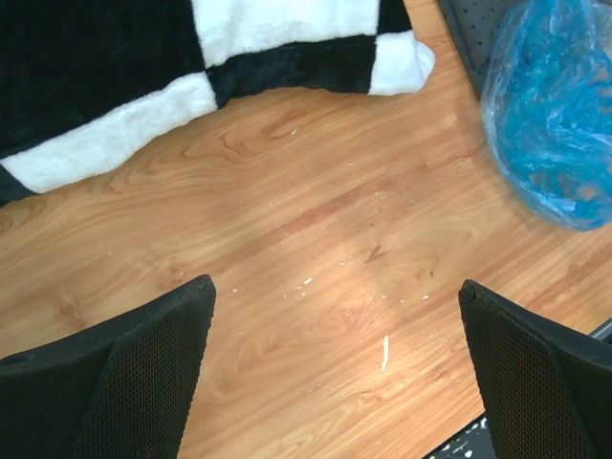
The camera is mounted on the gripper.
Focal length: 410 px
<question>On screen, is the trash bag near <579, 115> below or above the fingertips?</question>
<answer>above</answer>
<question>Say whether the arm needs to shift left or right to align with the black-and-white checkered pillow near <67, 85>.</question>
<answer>left</answer>
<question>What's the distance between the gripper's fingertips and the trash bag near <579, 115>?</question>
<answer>about 42.7 cm</answer>
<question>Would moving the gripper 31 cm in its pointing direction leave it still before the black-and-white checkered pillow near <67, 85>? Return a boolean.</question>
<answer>false</answer>
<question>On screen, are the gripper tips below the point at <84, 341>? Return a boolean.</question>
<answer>false</answer>
